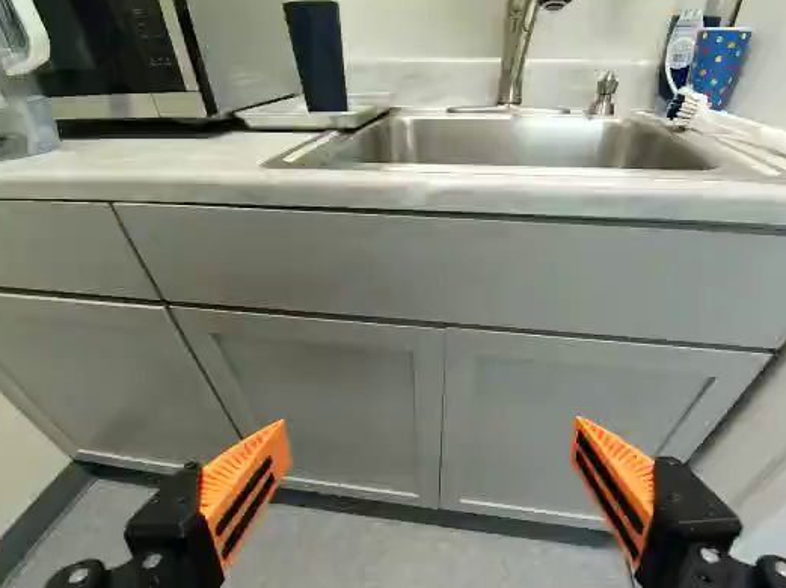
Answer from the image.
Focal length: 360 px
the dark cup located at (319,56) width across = 79 mm.
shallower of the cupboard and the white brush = The white brush.
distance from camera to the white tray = 619 mm.
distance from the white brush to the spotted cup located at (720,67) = 275 mm.
